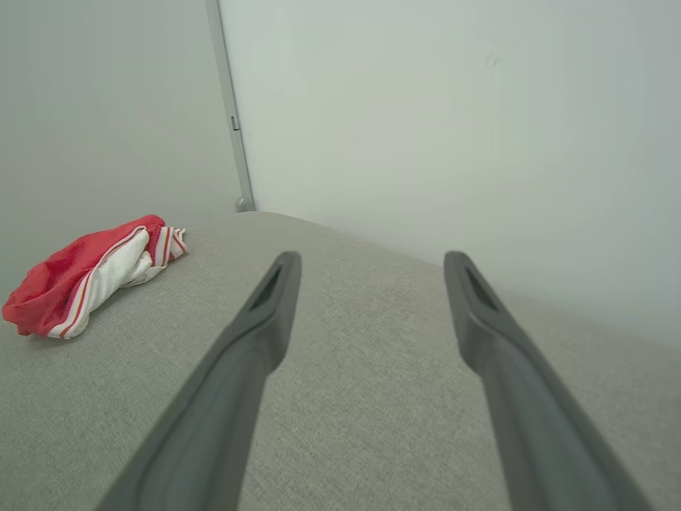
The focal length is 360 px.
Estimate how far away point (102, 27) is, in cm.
65.8
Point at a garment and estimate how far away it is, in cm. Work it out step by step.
Location: (114, 258)
Edge pixels: (17, 330), (162, 219)
Apparent size = √((162 − 17)² + (330 − 219)²) = 183 px
True size ≈ 21.2 cm
Depth = focal length × true size / apparent size = 360 × 21.2 / 183 = 41.7 cm
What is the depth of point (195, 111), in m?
0.847
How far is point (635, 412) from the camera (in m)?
0.276
